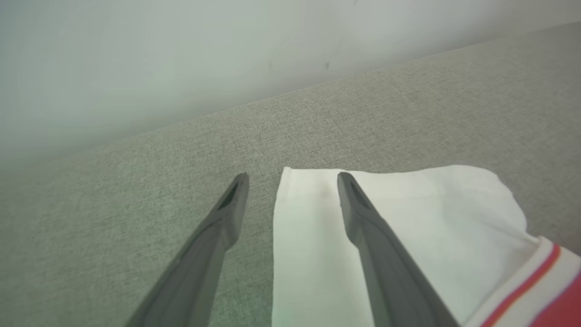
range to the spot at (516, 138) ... 6.0 inches
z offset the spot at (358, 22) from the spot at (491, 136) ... 6.1 inches
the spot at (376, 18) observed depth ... 12.4 inches
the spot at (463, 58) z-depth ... 8.5 inches
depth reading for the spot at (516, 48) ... 9.2 inches
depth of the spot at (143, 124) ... 11.9 inches
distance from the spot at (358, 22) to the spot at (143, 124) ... 13.4 inches
